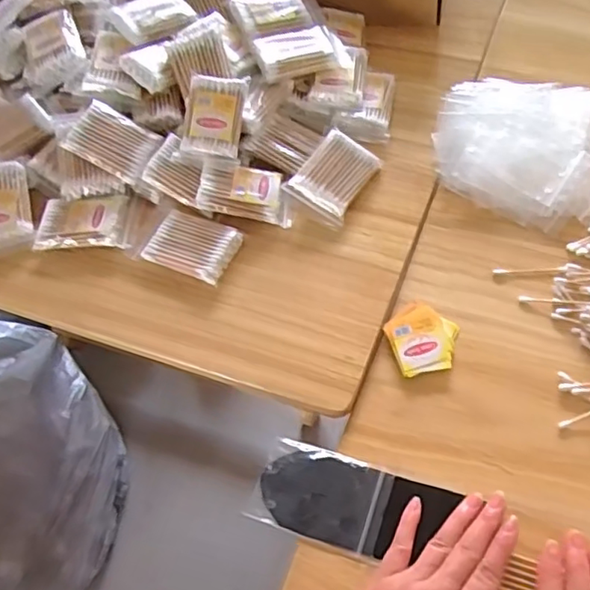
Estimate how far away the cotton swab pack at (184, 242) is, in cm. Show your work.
Opposite edges: (154, 231), (231, 261)
Actual size: about 7.6 cm
Apparent size = sqrt((231 - 154)^2 + (261 - 231)^2) = 83 px
Focal length: about 600 px
Depth = focal length * actual size / apparent size = 600 * 7.6 / 83 = 54.9 cm
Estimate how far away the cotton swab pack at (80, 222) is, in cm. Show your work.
Opposite edges: (39, 223), (126, 220)
Actual size: about 8.1 cm
Apparent size = sqrt((126 - 39)^2 + (223 - 220)^2) = 87 px
Depth = focal length * actual size / apparent size = 600 * 8.1 / 87 = 55.9 cm
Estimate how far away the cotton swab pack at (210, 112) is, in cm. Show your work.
Opposite edges: (213, 77), (201, 159)
Actual size: about 7.8 cm
Apparent size = sqrt((213 - 201)^2 + (159 - 77)^2) = 83 px
Depth = focal length * actual size / apparent size = 600 * 7.8 / 83 = 56.4 cm
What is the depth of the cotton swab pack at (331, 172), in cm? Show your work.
Opposite edges: (360, 144), (309, 209)
Actual size: about 7.9 cm
Apparent size = sqrt((360 - 309)^2 + (209 - 144)^2) = 83 px
Depth = focal length * actual size / apparent size = 600 * 7.9 / 83 = 57.1 cm
